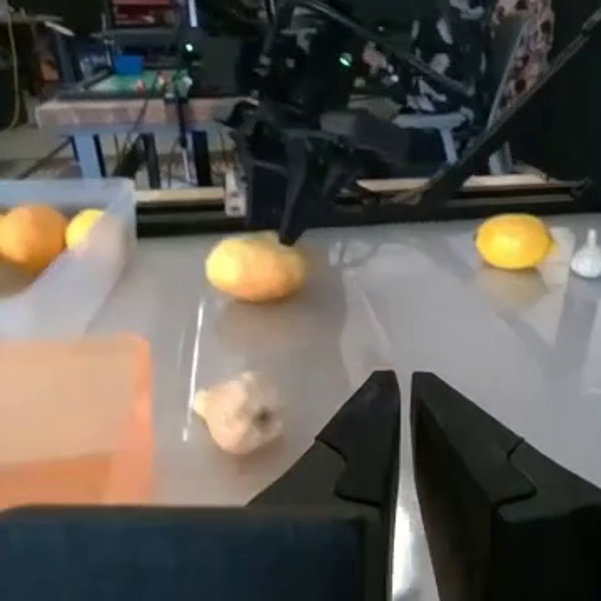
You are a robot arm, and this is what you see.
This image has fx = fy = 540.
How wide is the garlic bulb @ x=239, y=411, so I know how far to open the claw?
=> 3.9 centimeters
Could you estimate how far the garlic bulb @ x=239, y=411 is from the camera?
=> 26.4 centimeters
